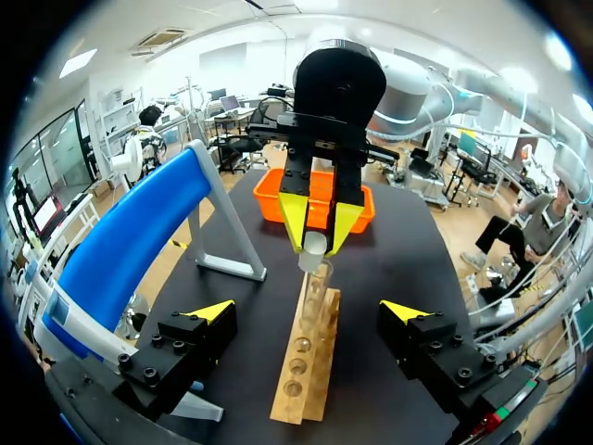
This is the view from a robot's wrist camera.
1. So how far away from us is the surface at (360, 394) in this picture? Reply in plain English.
By my estimate, the surface at (360, 394) is 8.8 inches from the camera.
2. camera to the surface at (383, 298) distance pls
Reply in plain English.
By my estimate, the surface at (383, 298) is 14.2 inches from the camera.
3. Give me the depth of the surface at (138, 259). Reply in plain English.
The distance from the camera to the surface at (138, 259) is 5.4 inches.
